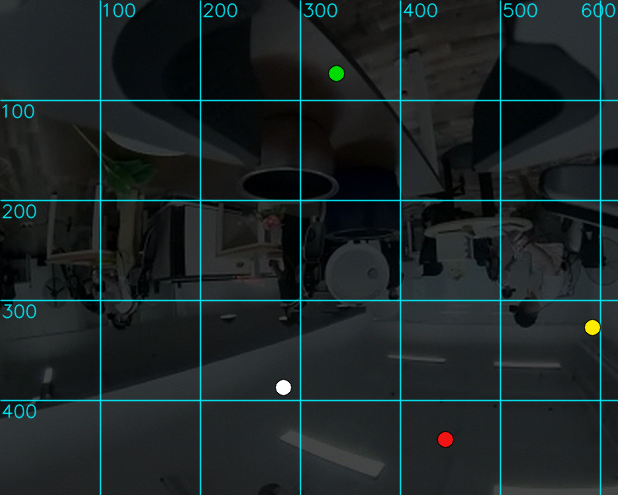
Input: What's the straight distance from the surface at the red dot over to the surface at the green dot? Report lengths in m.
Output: 4.37 m
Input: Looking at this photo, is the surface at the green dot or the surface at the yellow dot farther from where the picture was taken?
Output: The surface at the yellow dot
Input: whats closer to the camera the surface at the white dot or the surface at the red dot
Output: The surface at the red dot
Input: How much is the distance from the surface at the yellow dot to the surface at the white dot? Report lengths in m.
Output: 6.47 m
